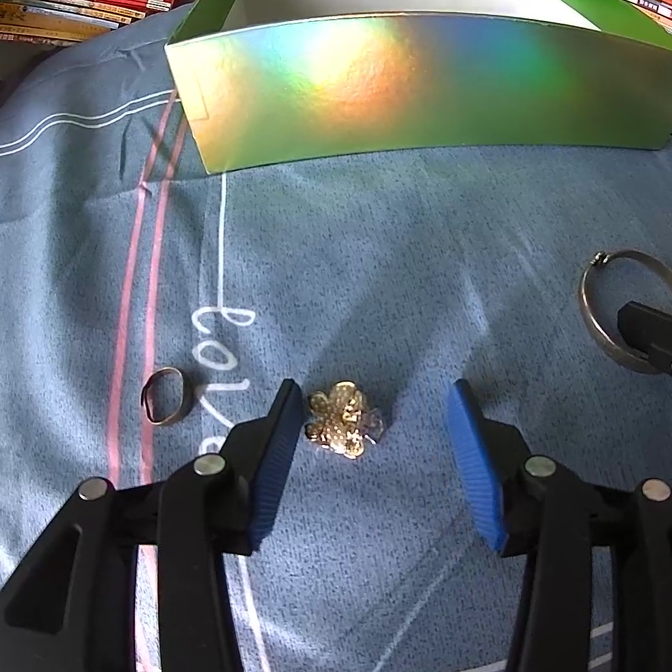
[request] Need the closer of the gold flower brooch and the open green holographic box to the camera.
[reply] the gold flower brooch
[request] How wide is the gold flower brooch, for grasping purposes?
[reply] 0.024 meters
